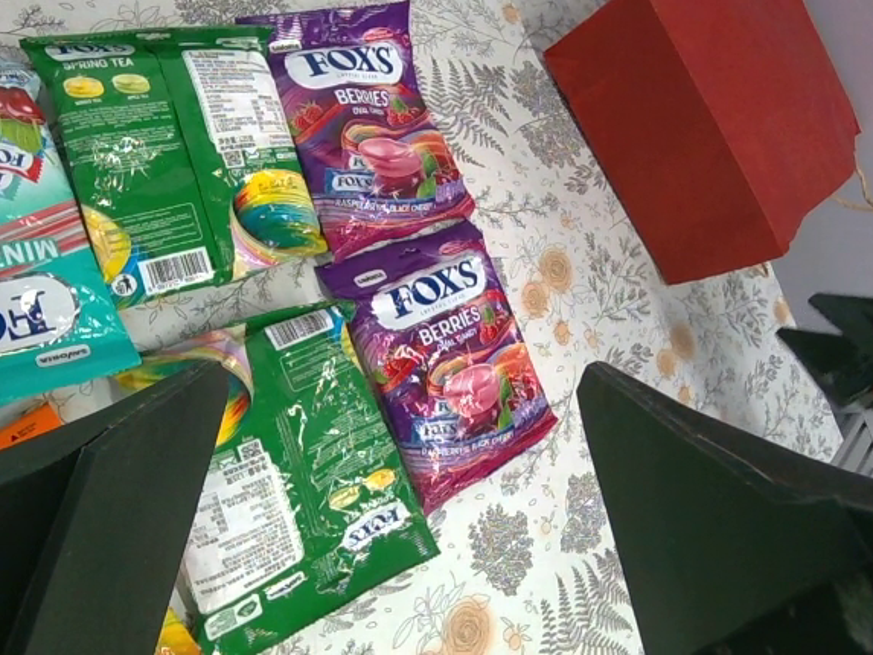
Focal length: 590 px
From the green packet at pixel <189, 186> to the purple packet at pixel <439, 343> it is seven inches.
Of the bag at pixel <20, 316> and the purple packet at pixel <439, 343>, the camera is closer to the bag.
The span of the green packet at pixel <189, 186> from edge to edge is five inches.
